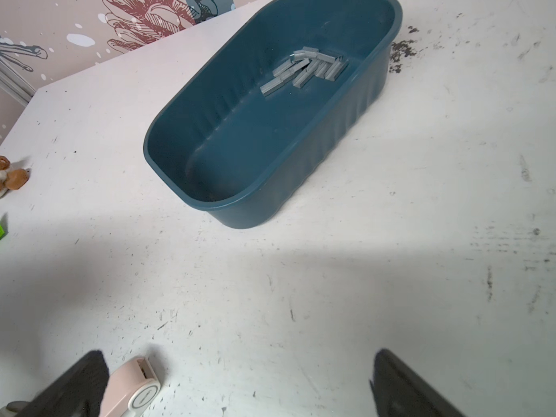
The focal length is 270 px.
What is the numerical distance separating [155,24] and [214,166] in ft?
1.37

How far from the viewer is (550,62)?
252 mm

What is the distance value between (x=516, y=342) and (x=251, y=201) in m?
0.17

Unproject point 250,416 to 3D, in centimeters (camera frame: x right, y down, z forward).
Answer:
(-2.0, 13.6, 18.7)

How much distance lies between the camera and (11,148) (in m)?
0.52

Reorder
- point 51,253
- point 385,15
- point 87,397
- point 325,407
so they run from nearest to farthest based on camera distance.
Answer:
point 87,397
point 325,407
point 385,15
point 51,253

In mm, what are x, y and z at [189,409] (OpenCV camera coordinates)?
(-69, 144, 198)

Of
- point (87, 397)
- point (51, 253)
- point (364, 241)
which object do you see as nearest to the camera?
point (87, 397)

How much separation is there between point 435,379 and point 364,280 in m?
0.07

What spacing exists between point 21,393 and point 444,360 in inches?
14.84

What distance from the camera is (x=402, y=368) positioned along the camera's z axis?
88 mm

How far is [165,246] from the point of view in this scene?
0.905 feet

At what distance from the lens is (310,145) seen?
0.22 m

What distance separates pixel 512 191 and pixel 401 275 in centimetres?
9.4

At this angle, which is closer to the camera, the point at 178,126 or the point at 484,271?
the point at 484,271

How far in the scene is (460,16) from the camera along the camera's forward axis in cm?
30.6

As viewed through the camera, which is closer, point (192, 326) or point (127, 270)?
point (192, 326)

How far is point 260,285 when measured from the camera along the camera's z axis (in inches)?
9.01

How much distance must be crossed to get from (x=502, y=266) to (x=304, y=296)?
0.13 meters

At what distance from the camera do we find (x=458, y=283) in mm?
195

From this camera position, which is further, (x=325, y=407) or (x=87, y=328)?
(x=87, y=328)

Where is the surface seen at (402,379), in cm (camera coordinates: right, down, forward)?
(3.5, 4.6, 8.4)

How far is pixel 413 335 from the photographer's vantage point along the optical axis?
188 mm
